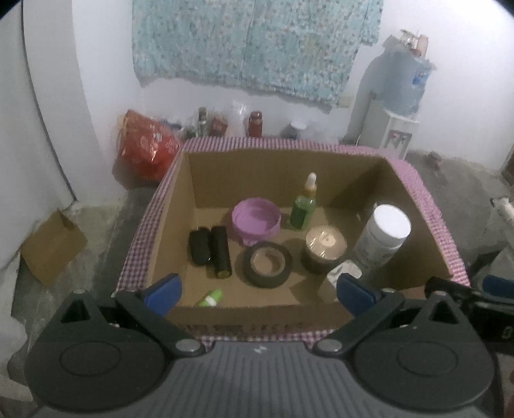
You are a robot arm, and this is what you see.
What would the coordinates of the green dropper bottle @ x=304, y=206 be in the camera's reference frame (x right, y down, z forward), in cm?
6.6, -1.9, 34.2

Identify the pink lid and give its position relative to the camera as x, y, z in cm, using the axes x right, y down, z forward.
-0.4, -0.6, 38.2

What translation vector, in cm, points from the camera to the white canister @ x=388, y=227? Axes: x right, y down, z forward.
14.3, 0.7, 23.7

